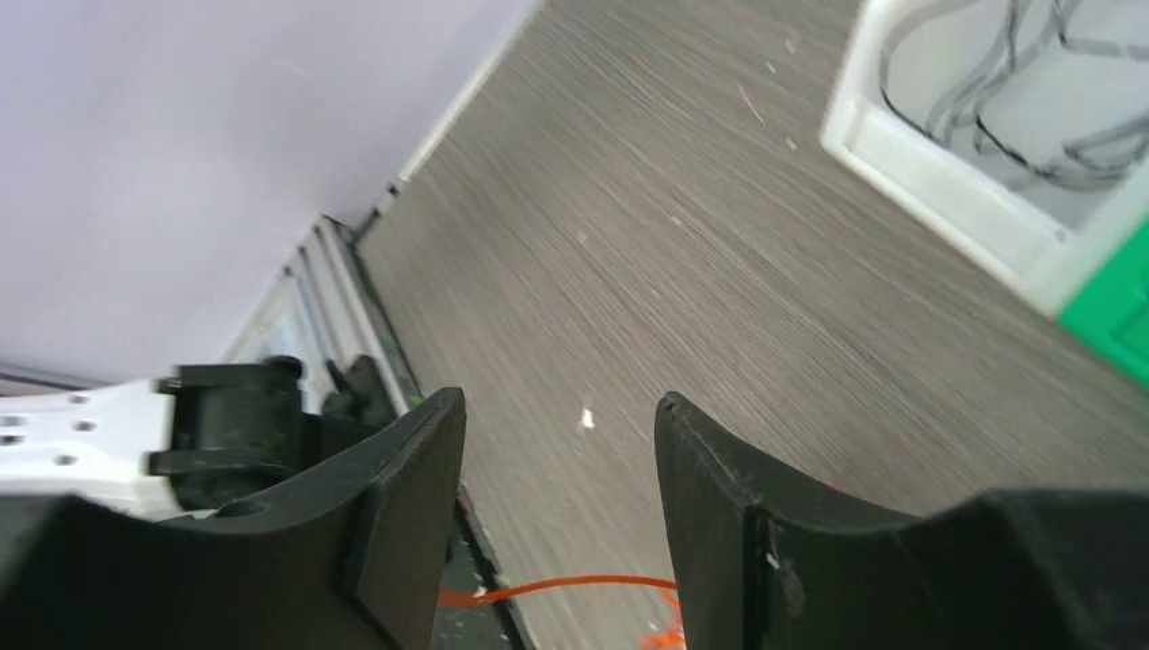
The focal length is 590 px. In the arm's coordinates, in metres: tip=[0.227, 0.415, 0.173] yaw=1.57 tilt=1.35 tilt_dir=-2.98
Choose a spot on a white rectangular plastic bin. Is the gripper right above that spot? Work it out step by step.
White rectangular plastic bin: at (987, 118)
Going straight down, the gripper lands at: (769, 488)
Error right in the image: about 0.122 m
Error up in the image: about 0.143 m
Image right, in the arm's axes = (cos(yaw), sin(yaw)) = (cos(1.57), sin(1.57)) = (0.001, 1.000)
Image up, in the arm's axes = (-sin(yaw), cos(yaw)) = (-1.000, 0.001)
Move = error right * image right + error up * image up = 0.122 * (0.001, 1.000) + 0.143 * (-1.000, 0.001) = (-0.143, 0.122) m
Goal = tip + move = (0.227, 0.415) + (-0.143, 0.122) = (0.084, 0.537) m
Distance to move = sqrt((-0.143)^2 + 0.122^2) = 0.188 m
Lined up (within 0.02 m)? 0.188 >= 0.02, so no
